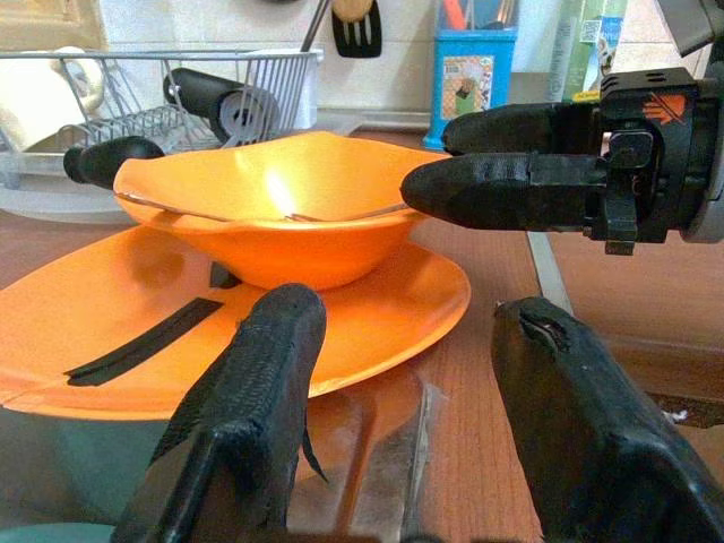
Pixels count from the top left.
Taking depth into account, the spot at [681, 75] and the dark strip at [141, 341] are 241mm apart.
From the viewpoint of this photo, the dark strip at [141, 341] is 209mm away.
The spot at [681, 75] sits 160mm from the camera.
The spot at [436, 518] has a depth from the camera of 148mm.
The distance between the lens and the spot at [291, 407] is 72mm.
Judging by eye, the spot at [26, 369] is 179mm from the camera.
